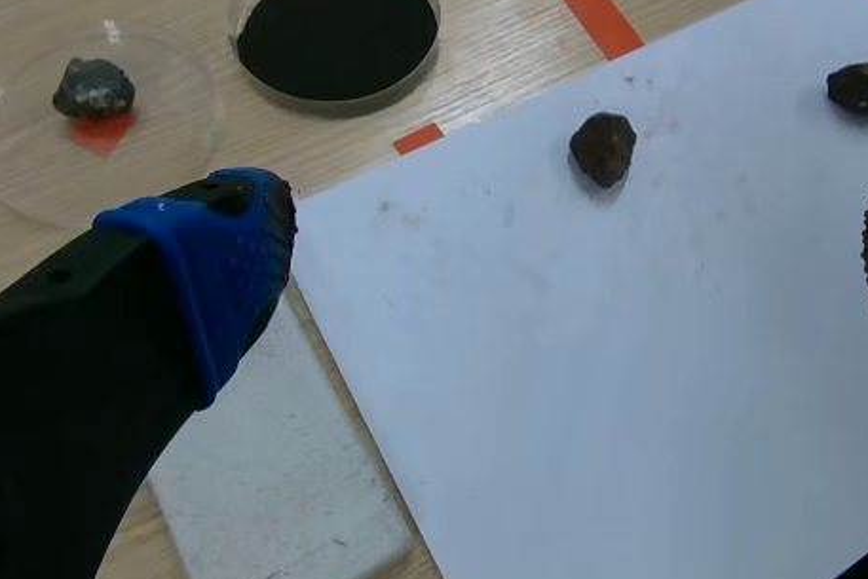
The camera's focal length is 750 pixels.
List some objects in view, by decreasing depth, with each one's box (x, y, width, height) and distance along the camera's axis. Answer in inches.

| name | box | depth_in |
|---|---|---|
| dark brown rock | [570, 112, 66, 76] | 11.2 |
| dark gray rock | [53, 59, 82, 61] | 11.2 |

